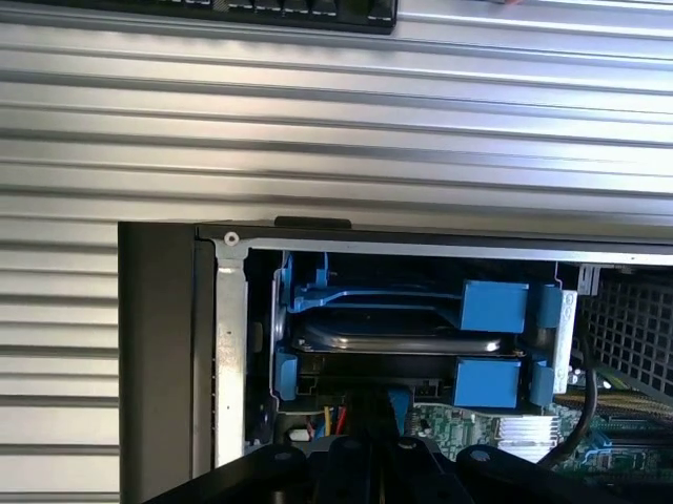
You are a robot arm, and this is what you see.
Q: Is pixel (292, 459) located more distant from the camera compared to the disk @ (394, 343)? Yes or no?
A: No.
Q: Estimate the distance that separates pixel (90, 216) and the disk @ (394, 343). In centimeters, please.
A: Around 26.0 centimeters.
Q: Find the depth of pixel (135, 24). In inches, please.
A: Around 11.7 inches.
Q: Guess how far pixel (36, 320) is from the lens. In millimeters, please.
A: Around 317 millimeters.
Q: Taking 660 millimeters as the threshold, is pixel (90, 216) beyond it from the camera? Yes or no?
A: No.
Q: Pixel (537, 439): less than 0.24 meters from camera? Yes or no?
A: No.
